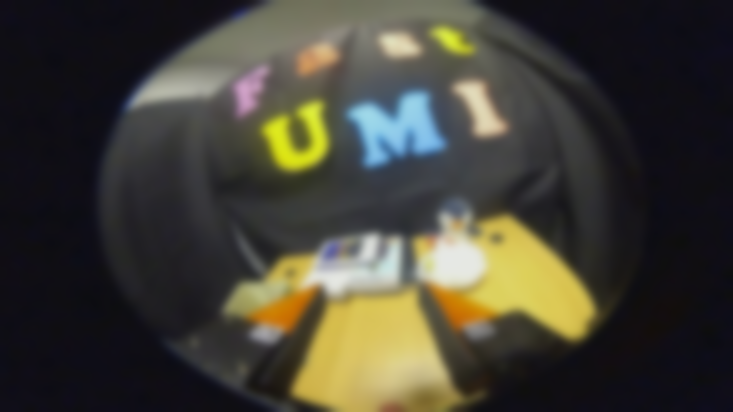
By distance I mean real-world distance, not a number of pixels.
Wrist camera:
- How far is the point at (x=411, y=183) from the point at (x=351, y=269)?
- 45.9 cm
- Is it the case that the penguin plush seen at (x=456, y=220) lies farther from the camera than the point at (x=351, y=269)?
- No
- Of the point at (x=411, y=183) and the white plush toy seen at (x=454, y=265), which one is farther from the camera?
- The point at (x=411, y=183)
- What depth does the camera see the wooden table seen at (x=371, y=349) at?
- 33.7 cm
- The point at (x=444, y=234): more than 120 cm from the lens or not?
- No
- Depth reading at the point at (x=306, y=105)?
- 68.9 cm
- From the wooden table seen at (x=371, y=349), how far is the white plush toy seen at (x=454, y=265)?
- 32.1 cm
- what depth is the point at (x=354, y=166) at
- 77.8 cm
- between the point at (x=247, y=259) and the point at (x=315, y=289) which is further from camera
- The point at (x=247, y=259)
